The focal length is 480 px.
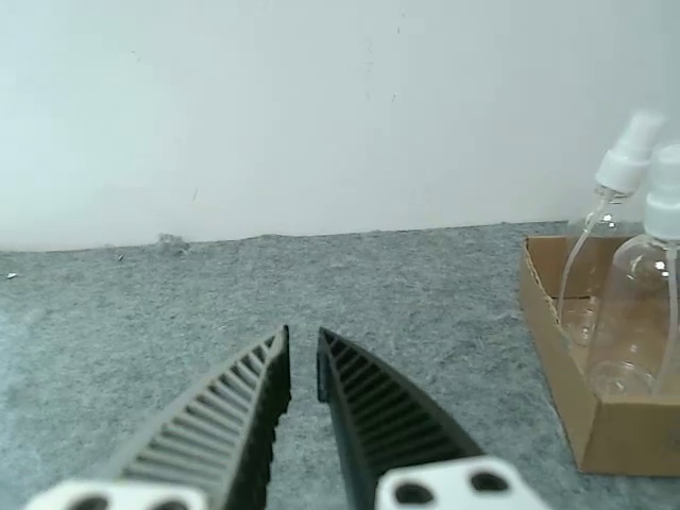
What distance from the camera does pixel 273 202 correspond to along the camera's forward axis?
1.580 ft

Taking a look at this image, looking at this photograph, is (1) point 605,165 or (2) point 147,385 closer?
(1) point 605,165

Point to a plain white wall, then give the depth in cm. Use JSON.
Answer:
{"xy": [320, 107], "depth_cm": 43.5}

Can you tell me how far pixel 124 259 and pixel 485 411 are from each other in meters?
0.371

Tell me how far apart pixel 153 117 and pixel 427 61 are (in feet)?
0.829

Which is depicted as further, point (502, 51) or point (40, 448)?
point (502, 51)

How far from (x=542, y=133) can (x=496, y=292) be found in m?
0.164

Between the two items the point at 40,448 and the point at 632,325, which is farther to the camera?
the point at 40,448

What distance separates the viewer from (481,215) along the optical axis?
48.1 centimetres

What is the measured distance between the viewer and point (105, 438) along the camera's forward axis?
11.24 inches

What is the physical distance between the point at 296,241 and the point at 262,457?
15.67 inches

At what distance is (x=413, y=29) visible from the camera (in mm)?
401

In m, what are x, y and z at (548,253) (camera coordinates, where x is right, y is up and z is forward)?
(0.151, 0.003, 0.345)

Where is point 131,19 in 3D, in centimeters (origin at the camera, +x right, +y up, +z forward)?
(-17.4, 20.0, 40.5)

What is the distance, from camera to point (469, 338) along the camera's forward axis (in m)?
0.337

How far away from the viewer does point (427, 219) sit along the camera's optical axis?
0.485 metres

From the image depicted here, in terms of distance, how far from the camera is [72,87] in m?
0.434

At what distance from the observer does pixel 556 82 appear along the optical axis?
1.369ft
